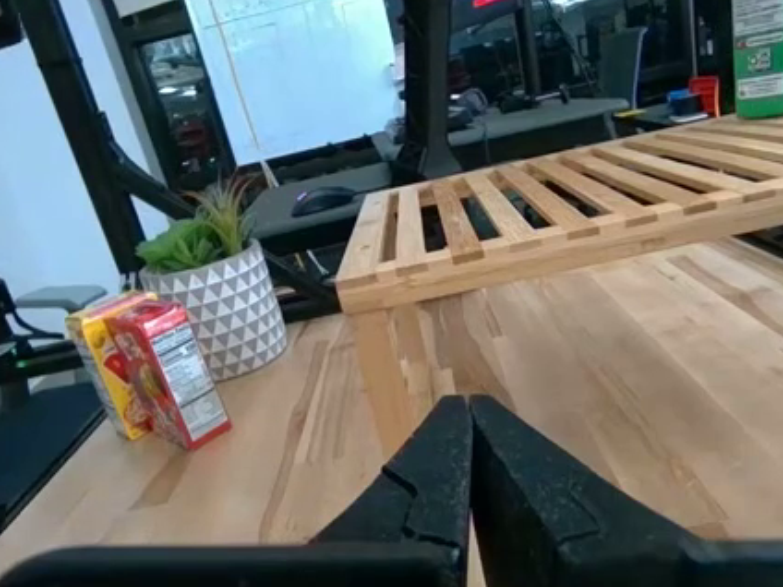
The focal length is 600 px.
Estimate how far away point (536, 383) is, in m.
0.498
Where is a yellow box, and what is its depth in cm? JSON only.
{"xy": [85, 327], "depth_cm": 51.7}
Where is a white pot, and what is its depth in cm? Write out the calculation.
Location: (226, 296)
Edge pixels: (202, 268), (234, 375)
Apparent size = √((234 - 202)² + (375 - 268)²) = 112 px
Physical size ≈ 12.0 cm
Distance = focal length × physical size / apparent size = 600 × 12.0 / 112 = 64.3 cm
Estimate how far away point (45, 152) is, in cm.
237.3
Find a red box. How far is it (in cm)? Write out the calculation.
Location: (152, 327)
Edge pixels: (140, 303), (197, 445)
Apparent size = √((197 - 140)² + (445 - 303)²) = 153 px
Physical size ≈ 13.0 cm
Distance = focal length × physical size / apparent size = 600 × 13.0 / 153 = 51.0 cm
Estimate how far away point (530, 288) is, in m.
0.705
